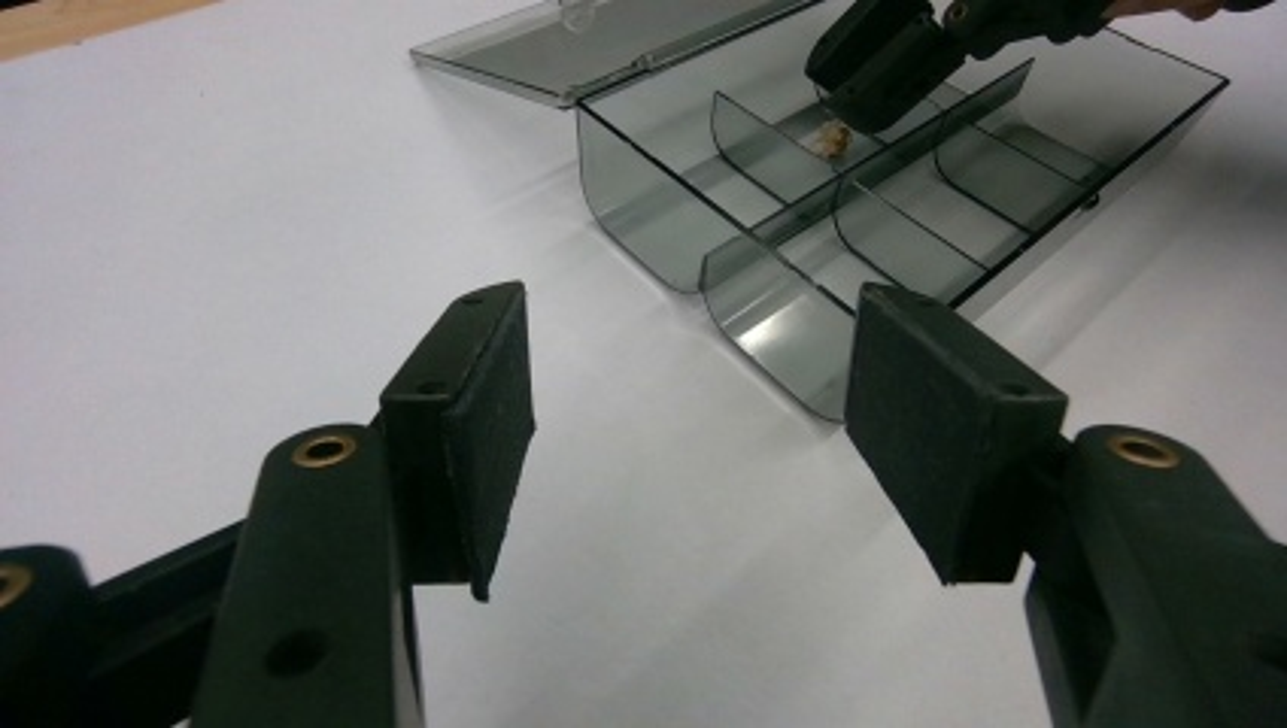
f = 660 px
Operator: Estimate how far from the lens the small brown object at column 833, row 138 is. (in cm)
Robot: 25.3 cm
